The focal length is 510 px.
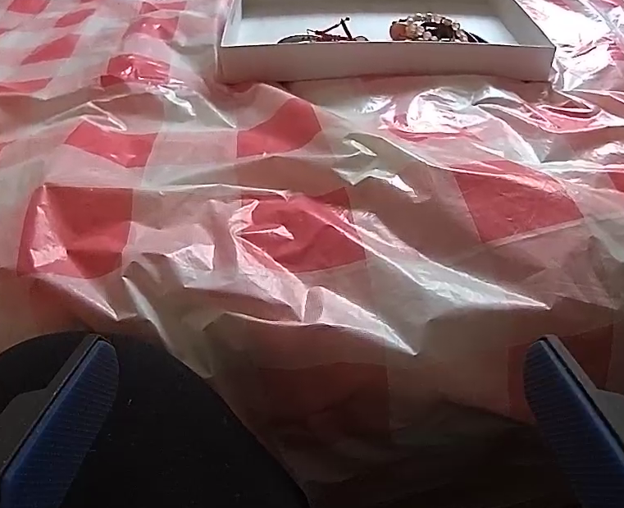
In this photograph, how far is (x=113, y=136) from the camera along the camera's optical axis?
12.67 inches

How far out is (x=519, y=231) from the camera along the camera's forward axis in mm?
226

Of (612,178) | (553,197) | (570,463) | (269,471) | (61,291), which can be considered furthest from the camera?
(612,178)

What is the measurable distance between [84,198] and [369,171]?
15.1cm

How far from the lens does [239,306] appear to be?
0.699ft

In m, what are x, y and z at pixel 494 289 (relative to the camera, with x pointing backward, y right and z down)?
(-0.213, 0.080, 0.017)

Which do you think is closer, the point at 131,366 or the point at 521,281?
the point at 131,366

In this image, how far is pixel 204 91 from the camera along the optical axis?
0.385 m

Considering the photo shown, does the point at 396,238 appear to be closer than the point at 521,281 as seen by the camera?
No

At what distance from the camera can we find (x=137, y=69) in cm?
37.9

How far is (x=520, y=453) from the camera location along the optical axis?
0.239 meters

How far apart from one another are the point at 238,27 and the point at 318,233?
32.4cm

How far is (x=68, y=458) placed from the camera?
0.089 meters

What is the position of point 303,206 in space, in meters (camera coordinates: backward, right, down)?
(-0.257, -0.004, -0.024)

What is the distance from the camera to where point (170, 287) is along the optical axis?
216 millimetres

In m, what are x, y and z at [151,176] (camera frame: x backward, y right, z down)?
(-0.284, -0.094, -0.044)

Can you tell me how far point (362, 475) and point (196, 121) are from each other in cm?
26.4

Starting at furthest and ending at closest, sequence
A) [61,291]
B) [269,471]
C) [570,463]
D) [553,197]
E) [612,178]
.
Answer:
[612,178], [553,197], [61,291], [269,471], [570,463]

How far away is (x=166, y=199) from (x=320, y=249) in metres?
0.085

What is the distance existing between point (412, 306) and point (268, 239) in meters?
0.076

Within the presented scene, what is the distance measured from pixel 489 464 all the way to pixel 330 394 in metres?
0.106

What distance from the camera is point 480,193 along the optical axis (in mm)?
240

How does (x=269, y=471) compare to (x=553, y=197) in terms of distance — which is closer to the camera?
(x=269, y=471)
